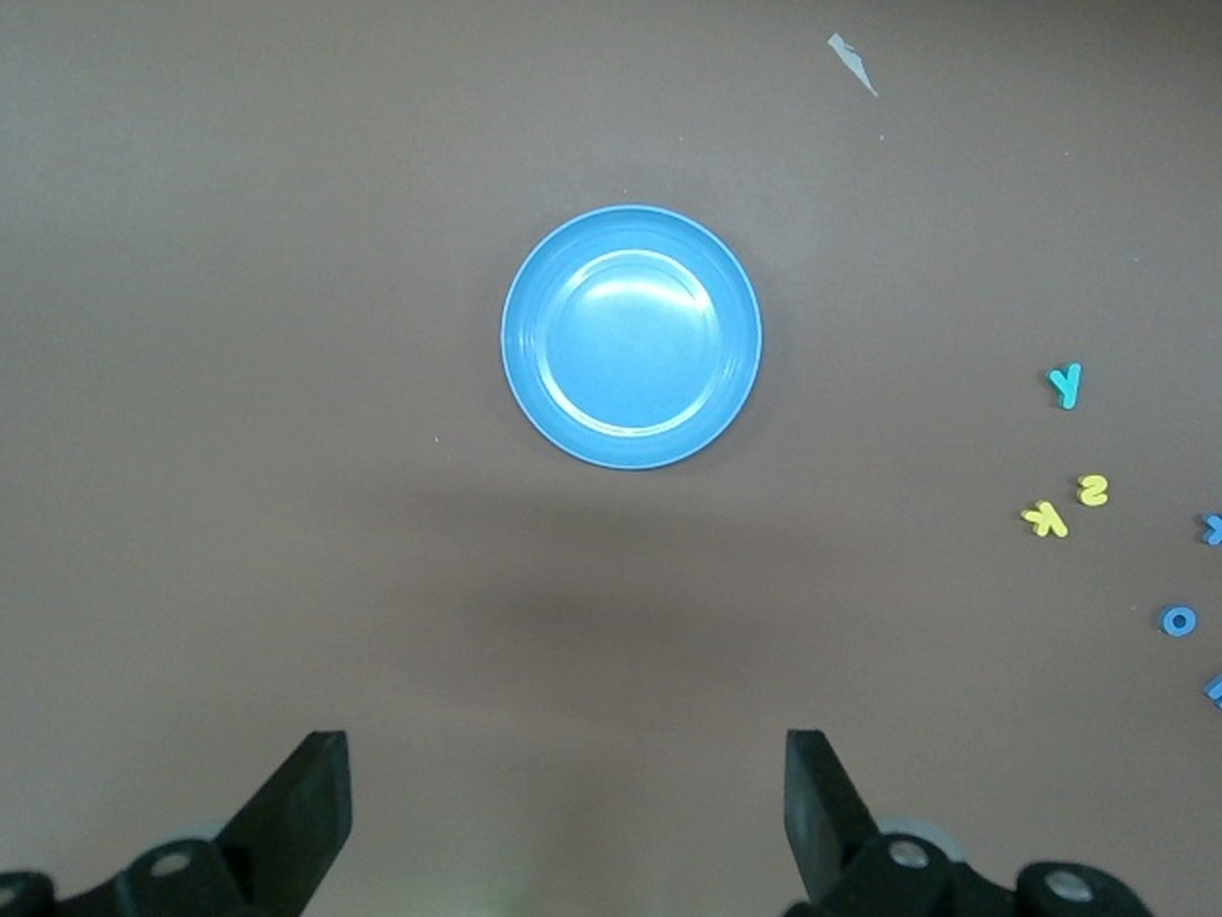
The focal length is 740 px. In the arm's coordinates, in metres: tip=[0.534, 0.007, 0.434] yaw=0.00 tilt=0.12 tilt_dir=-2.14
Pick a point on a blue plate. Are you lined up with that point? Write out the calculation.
Blue plate: at (631, 333)
Spot straight below the gripper: (639, 442)
Error right in the picture ≈ -0.006 m
Error up in the picture ≈ 0.084 m
Picture right, in the arm's axes = (cos(yaw), sin(yaw)) = (cos(0.00), sin(0.00)) = (1.000, 0.000)
Picture up, in the arm's axes = (-sin(yaw), cos(yaw)) = (0.000, 1.000)
Move = error right × picture right + error up × picture up = -0.006 × (1.000, 0.000) + 0.084 × (0.000, 1.000) = (-0.006, 0.084) m
Goal = tip + move = (0.534, 0.007) + (-0.006, 0.084) = (0.528, 0.091) m
Length of the move = √((-0.006)² + 0.084²) = 0.084 m
Lined up (within 0.02 m)? 0.084 ≥ 0.02, so no
